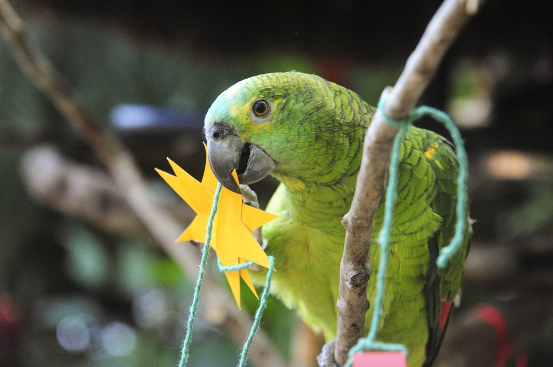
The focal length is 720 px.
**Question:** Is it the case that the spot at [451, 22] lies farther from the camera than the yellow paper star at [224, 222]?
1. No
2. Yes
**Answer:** 1

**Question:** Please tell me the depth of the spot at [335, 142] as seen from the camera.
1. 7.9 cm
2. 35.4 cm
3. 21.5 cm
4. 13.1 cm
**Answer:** 2

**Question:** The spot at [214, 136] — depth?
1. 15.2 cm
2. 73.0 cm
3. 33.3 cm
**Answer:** 3

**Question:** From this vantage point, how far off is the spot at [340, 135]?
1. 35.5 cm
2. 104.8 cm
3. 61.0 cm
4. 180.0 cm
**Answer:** 1

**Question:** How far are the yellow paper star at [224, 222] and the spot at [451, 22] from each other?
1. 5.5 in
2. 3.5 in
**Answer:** 1

